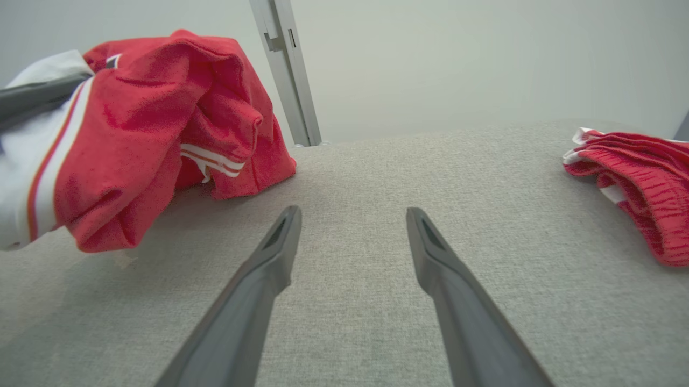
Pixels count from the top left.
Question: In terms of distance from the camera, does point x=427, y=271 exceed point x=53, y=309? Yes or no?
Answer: No

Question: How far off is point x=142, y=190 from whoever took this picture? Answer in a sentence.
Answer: The scene depth at point x=142, y=190 is 15.5 centimeters.

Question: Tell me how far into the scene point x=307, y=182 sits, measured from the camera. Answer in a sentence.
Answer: Point x=307, y=182 lies at roughly 29.5 centimeters from the camera.

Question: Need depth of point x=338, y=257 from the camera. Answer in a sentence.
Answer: The picture puts point x=338, y=257 at a depth of 20.3 centimeters.

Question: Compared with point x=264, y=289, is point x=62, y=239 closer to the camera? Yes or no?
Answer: No

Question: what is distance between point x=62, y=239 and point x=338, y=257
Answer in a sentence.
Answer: The direct distance between point x=62, y=239 and point x=338, y=257 works out to 32.7 centimeters.

